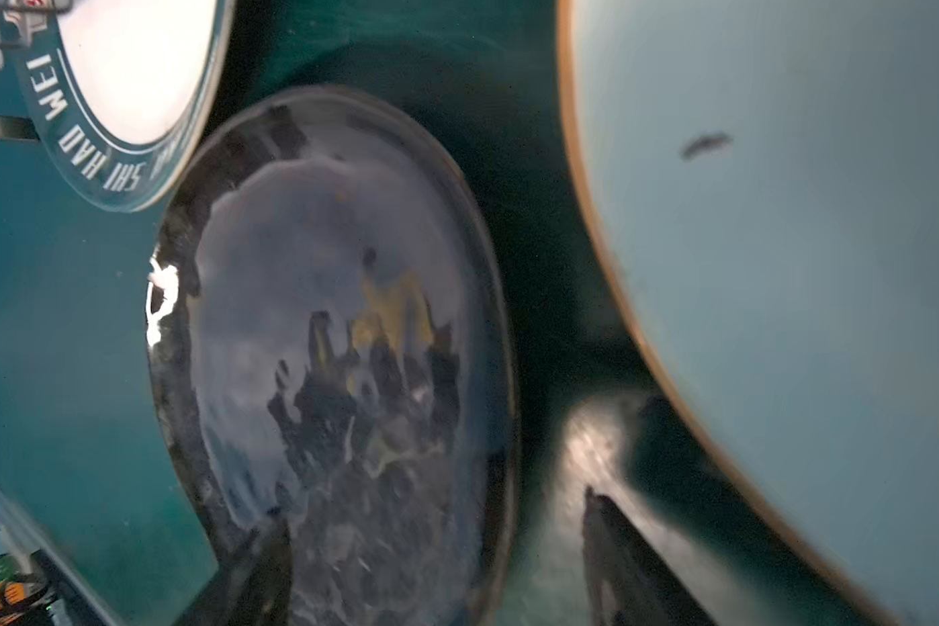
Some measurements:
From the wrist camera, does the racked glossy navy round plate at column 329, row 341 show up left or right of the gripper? left
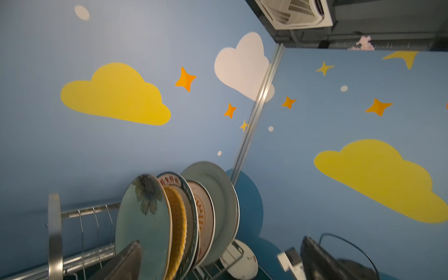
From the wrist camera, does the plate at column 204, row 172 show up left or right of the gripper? left
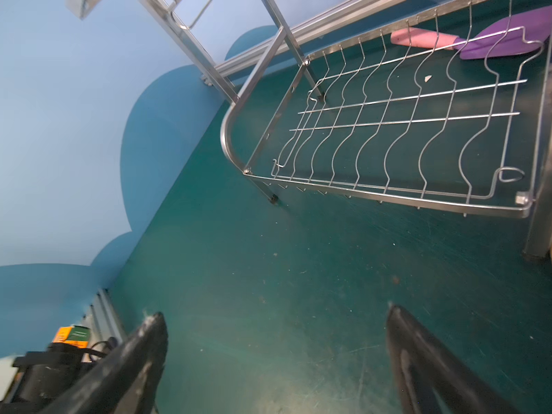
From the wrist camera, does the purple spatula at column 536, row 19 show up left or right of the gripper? right
